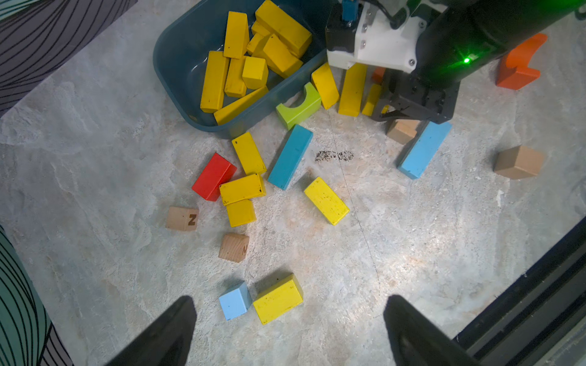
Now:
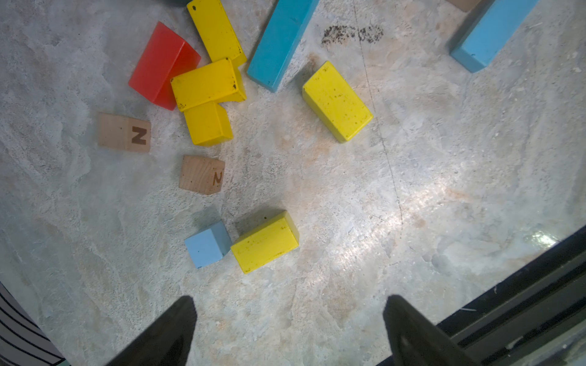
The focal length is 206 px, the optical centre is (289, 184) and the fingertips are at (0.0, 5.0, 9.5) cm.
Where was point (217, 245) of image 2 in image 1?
[243, 302]
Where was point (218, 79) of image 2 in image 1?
[250, 186]
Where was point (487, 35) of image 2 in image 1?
[415, 160]
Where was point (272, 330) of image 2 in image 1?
out of view
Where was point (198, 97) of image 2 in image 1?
[237, 196]
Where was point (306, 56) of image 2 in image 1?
[305, 168]
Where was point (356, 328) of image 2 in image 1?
out of view
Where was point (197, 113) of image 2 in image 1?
[234, 206]
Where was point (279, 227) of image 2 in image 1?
[288, 286]
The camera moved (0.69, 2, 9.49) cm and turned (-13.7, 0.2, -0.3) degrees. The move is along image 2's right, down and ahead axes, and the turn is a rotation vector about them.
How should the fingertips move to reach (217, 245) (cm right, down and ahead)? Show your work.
Same point in image 1: (243, 302)
Lens distortion: small
Corrected for the turn = (243, 302) rotated by (13.7, -0.2, 0.3) degrees = (246, 243)
Disparity in x = 246 − 217 = 29 px
Pixels from centre = 246 − 289 = -43 px
Depth = (focal length × move right − pixels from centre × move ahead) ÷ disparity = (206 × 0.69 − (-43) × 9.49) ÷ 29 = (142.14 − (-408.07)) ÷ 29 = 550.21 ÷ 29 = 19.0 cm
Right of the camera ≈ -6.7 cm
Down from the camera ≈ 5.3 cm
From the fingertips = (right, down, depth) − fingertips = (-6.7, 5.3, 19.0) − (0.0, 5.0, 9.5) = (-6.7, 0.3, 9.5) cm
Is that point where the fingertips would close? no
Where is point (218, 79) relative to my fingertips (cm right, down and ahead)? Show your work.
Same point in image 1: (250, 186)
Lens distortion: small, but non-square pixels can throw off triangulation
Estimated depth ≈ 17.6 cm
Right of the camera ≈ -6.1 cm
Down from the camera ≈ -8.4 cm
From the fingertips = (right, down, depth) − fingertips = (-6.1, -8.4, 17.6) − (0.0, 5.0, 9.5) = (-6.1, -13.4, 8.1) cm
Is that point where the fingertips would close? no
